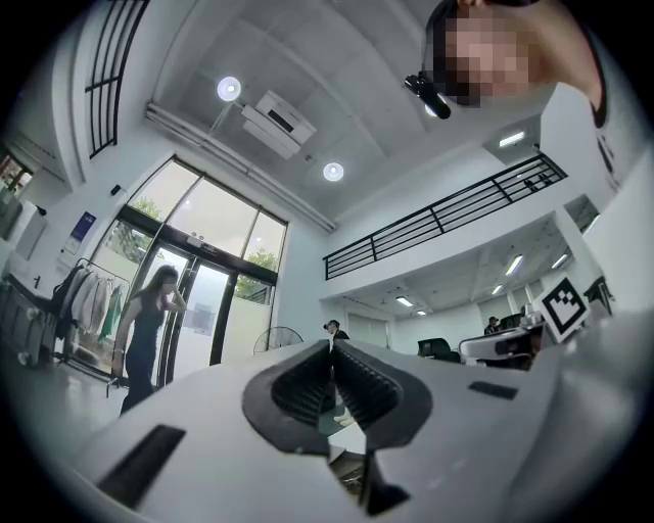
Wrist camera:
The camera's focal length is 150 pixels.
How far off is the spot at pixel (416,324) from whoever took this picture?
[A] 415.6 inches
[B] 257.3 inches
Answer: B
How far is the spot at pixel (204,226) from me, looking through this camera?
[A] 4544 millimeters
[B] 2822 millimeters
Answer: B
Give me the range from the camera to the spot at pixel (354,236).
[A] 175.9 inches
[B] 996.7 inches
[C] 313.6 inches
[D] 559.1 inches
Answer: A
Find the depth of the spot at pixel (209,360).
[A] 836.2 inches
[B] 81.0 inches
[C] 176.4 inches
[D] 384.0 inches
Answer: B
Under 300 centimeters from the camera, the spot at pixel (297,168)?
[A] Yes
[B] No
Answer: B
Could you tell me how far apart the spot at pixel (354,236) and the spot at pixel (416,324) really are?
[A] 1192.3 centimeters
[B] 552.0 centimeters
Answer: B
